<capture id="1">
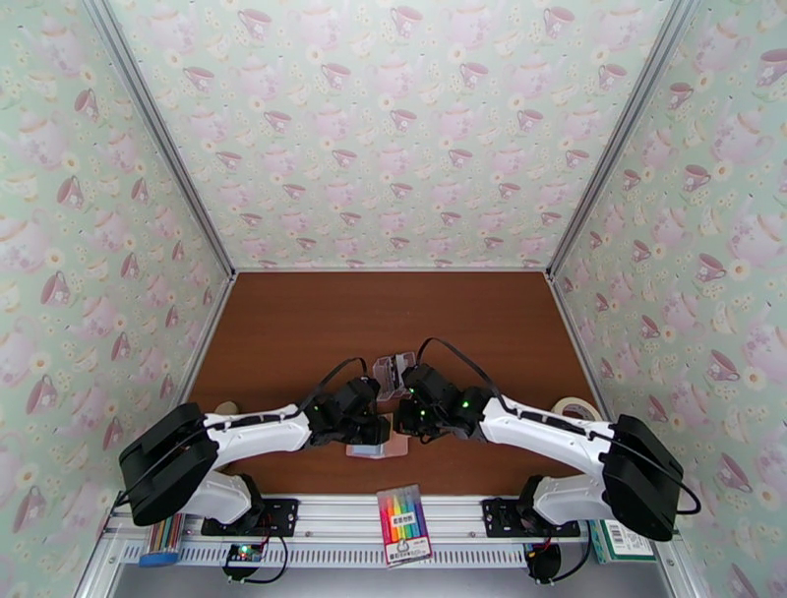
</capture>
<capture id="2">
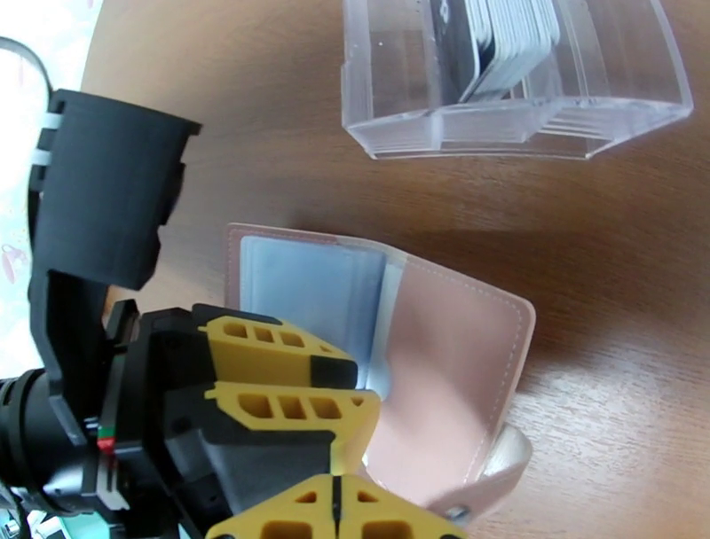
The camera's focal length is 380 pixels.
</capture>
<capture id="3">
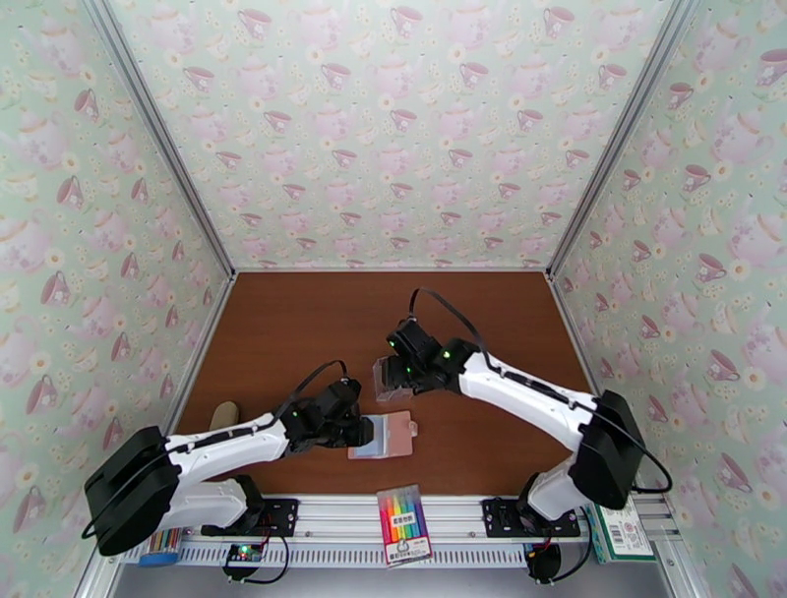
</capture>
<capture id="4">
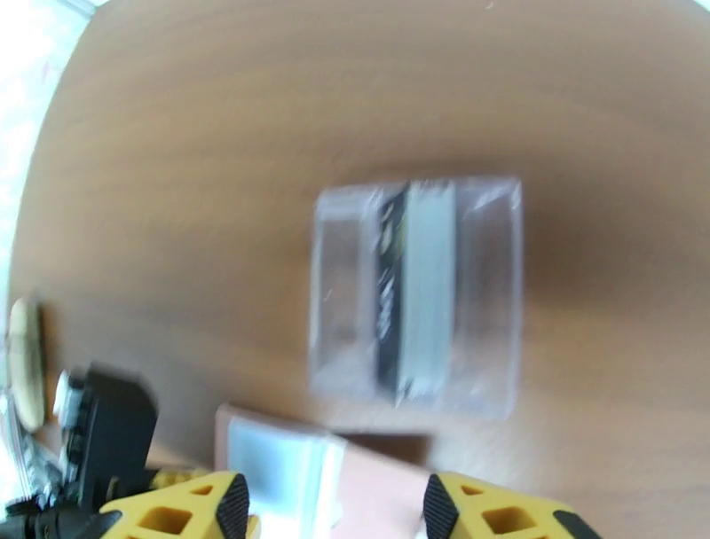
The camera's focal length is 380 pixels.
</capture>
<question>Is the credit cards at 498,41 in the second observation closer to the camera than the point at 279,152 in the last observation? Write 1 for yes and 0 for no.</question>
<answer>1</answer>
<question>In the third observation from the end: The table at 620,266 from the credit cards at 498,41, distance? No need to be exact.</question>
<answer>0.09 m.</answer>
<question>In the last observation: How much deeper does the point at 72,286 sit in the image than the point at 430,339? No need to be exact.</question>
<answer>0.16 m.</answer>
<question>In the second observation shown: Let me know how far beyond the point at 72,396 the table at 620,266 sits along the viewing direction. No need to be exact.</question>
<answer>0.03 m.</answer>
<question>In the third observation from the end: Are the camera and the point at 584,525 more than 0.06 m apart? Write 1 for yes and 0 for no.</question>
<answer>1</answer>
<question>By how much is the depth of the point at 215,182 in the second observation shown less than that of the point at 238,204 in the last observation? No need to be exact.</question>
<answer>0.04 m.</answer>
